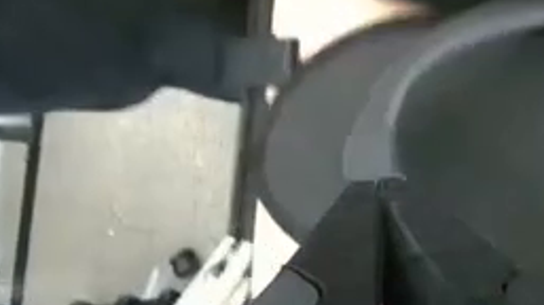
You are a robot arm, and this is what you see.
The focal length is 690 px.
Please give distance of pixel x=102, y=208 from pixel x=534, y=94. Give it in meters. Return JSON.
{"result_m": 1.400}

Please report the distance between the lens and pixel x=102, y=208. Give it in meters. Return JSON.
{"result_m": 1.556}

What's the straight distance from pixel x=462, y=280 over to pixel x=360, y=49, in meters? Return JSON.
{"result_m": 0.234}

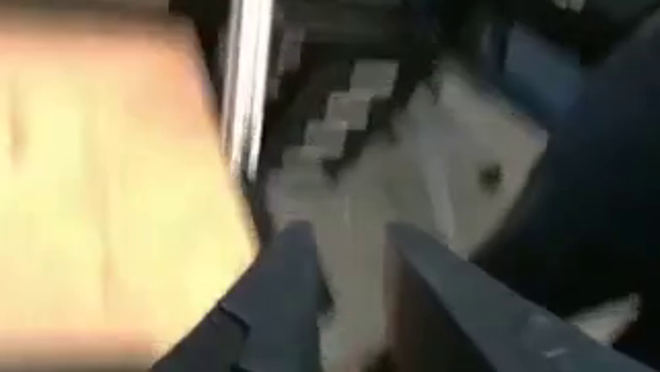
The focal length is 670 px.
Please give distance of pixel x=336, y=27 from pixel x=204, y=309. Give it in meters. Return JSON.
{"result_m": 0.291}

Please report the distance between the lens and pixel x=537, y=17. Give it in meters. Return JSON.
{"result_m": 1.228}

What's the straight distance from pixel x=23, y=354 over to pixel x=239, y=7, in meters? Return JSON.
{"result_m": 0.239}

